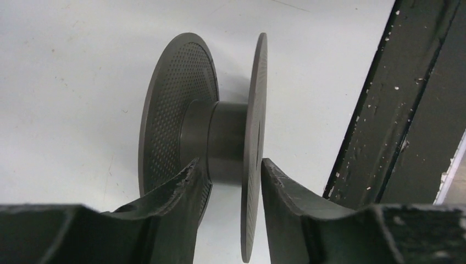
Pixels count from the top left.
A curtain is lowered over the photo from its top edge. Which of the thin disc at 183,81 or the spool at 194,126 gets covered first? the thin disc
If the picture were flipped upside down, would the thin disc at 183,81 be below the spool at 194,126? yes
